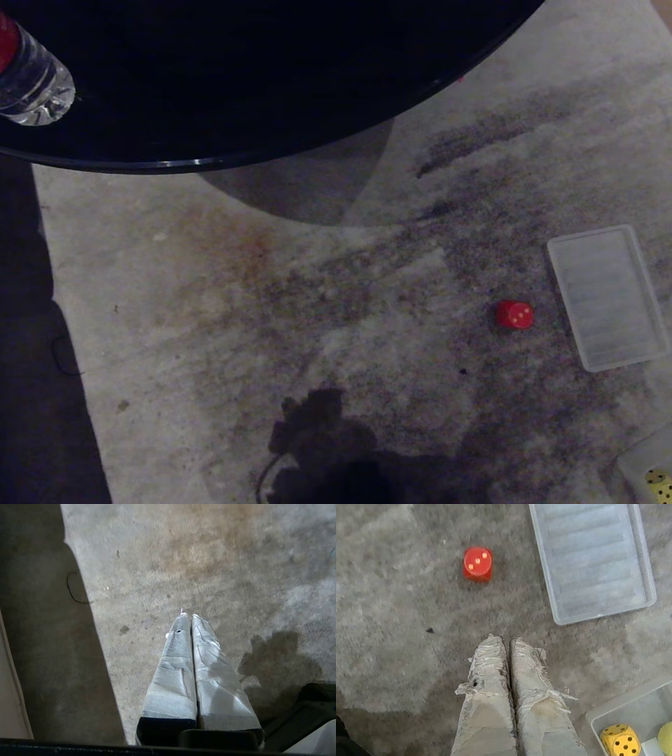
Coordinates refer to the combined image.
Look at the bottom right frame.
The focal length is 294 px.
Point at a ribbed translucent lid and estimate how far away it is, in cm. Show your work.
Position in the image: (592, 558)
Opposite edges: (541, 563), (645, 541)
Span in pixels = sqrt((645 - 541)^2 + (563 - 541)^2) = 106 px
Actual span: about 18.2 cm
Distance = focal length * actual span / span in pixels = 294 * 18.2 / 106 = 50.5 cm
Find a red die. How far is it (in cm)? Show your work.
Position in the image: (477, 563)
Opposite edges: (463, 564), (492, 564)
Span in pixels = 492 - 463 = 29 px
Actual span: about 4.8 cm
Distance = focal length * actual span / span in pixels = 294 * 4.8 / 29 = 48.7 cm
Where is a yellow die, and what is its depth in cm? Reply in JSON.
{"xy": [619, 742], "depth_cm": 48.9}
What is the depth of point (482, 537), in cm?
53.7
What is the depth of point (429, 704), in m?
0.56
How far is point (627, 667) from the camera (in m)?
0.53
